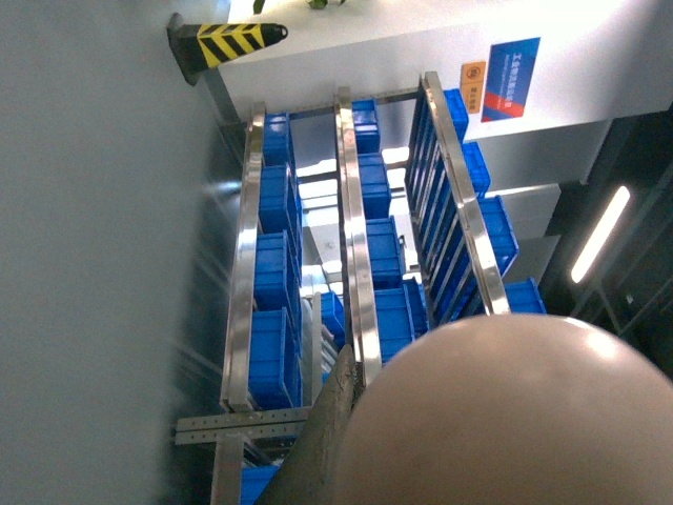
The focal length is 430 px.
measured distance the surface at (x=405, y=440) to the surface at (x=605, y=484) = 34 millimetres
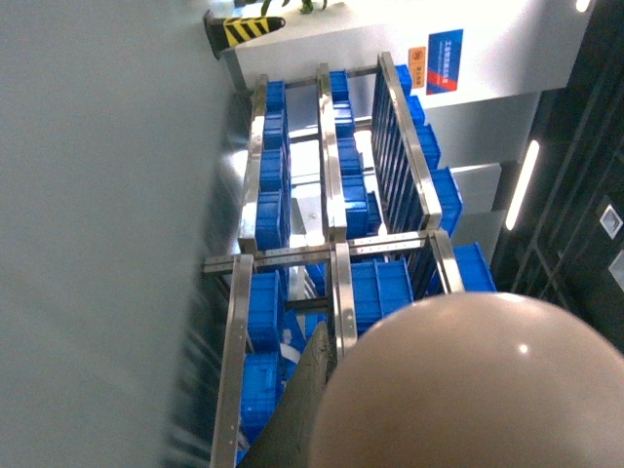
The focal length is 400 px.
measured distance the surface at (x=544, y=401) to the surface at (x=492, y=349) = 11 millimetres
